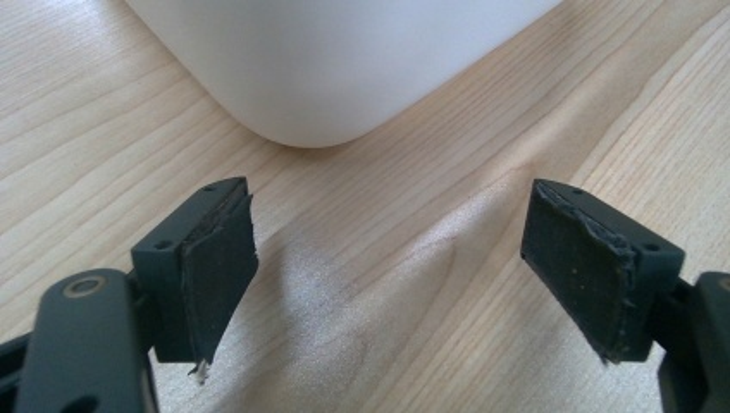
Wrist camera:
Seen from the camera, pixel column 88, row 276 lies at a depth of 66 millimetres.
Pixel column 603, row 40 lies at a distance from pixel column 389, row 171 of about 109 millimetres.
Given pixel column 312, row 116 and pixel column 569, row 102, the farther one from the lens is pixel column 569, row 102.
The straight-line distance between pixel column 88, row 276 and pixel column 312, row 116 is 66 millimetres.
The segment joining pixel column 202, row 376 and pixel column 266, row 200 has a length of 53 millimetres.
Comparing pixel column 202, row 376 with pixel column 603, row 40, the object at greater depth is pixel column 603, row 40.
